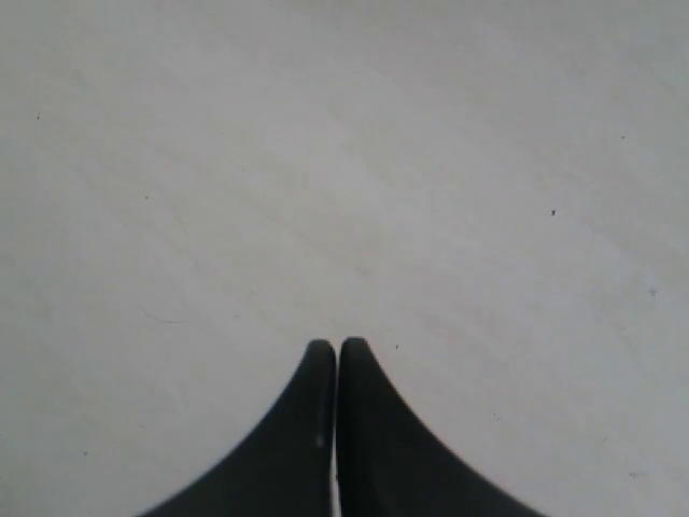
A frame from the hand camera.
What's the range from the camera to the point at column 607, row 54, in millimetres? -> It's roughly 367 millimetres from the lens.
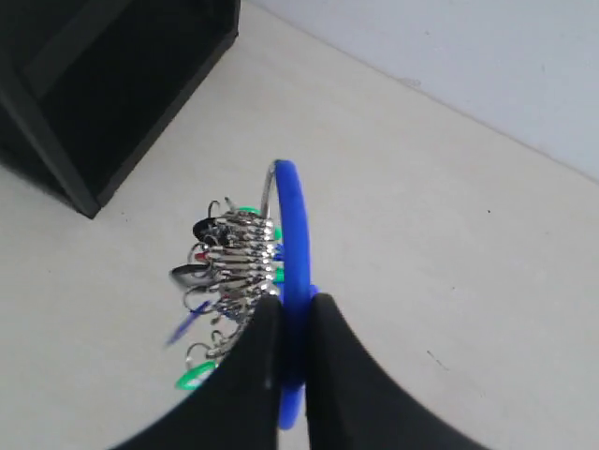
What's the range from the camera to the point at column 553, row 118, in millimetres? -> It's roughly 429 millimetres from the lens.
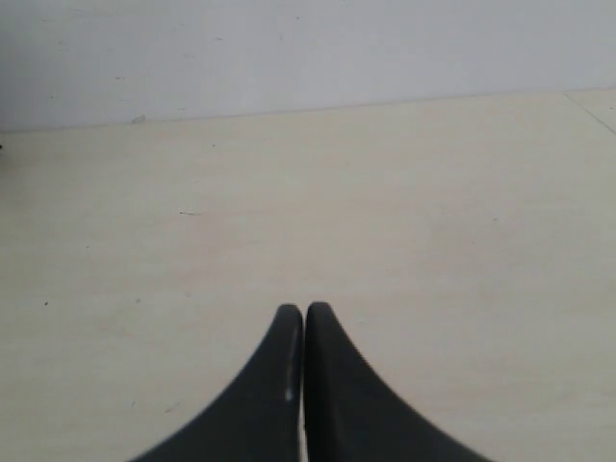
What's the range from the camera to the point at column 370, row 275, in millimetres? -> It's roughly 388 millimetres from the lens.
